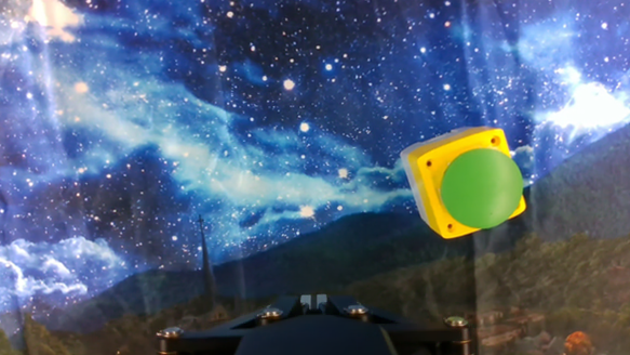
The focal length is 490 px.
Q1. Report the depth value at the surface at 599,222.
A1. 443 millimeters

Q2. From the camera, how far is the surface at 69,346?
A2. 435 millimeters

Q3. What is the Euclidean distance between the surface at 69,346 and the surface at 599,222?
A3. 488 millimeters

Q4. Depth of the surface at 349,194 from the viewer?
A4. 427 millimeters

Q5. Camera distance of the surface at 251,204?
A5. 423 millimeters

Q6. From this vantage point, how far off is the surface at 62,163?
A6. 412 millimeters

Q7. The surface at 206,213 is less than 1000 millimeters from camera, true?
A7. yep

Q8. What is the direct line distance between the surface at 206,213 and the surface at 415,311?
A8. 208 millimeters

